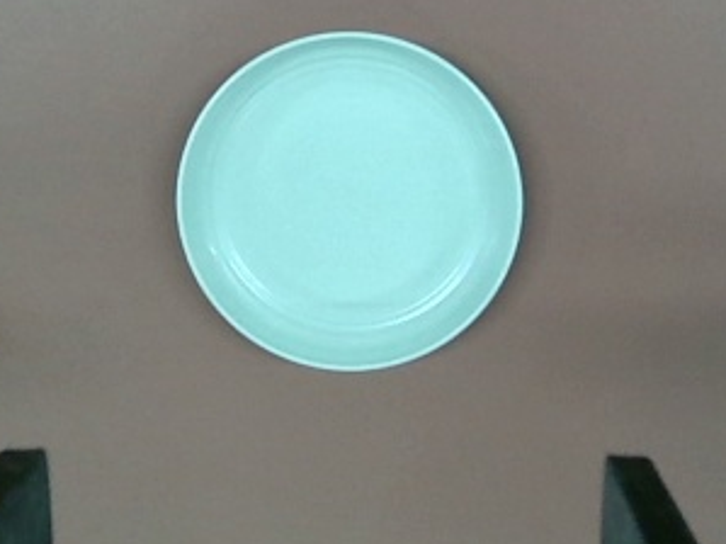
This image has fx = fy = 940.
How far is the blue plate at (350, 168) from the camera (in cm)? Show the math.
Physical span ~ 19.8 cm
Edges: (178, 201), (520, 201)
Span in pixels = 520 - 178 = 342 px
Depth = focal length * physical span / span in pixels = 940 * 19.8 / 342 = 54.4 cm
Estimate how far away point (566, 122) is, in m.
0.56
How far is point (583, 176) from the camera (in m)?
0.56
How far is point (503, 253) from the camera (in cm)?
54.6
